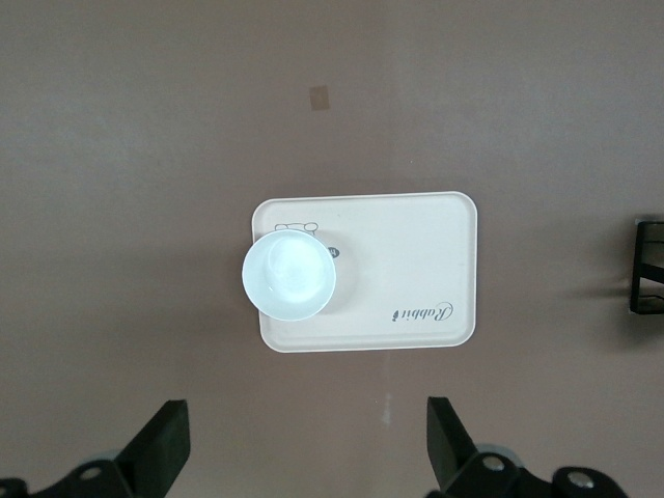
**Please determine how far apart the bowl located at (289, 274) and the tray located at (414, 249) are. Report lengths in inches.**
I get 6.9 in.

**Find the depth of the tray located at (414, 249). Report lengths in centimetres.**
I'd estimate 55.9 cm.

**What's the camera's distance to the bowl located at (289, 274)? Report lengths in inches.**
It's roughly 21.8 in from the lens.

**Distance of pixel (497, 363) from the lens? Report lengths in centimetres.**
Depth: 58.7 cm.

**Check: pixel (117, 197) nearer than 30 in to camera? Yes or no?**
yes

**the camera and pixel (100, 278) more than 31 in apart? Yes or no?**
no

